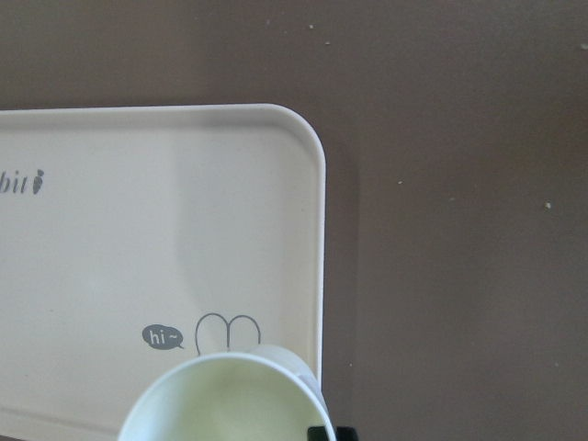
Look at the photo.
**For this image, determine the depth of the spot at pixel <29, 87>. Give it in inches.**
I'd estimate 11.0 inches.

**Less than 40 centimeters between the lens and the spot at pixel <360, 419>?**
yes

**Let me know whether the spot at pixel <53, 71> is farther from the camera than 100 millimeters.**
yes

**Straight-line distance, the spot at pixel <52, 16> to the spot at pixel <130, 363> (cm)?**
Estimated: 22.9 centimeters.

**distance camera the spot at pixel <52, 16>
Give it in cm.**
Approximately 27.1 centimeters.

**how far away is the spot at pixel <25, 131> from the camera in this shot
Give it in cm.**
Looks like 28.2 centimeters.

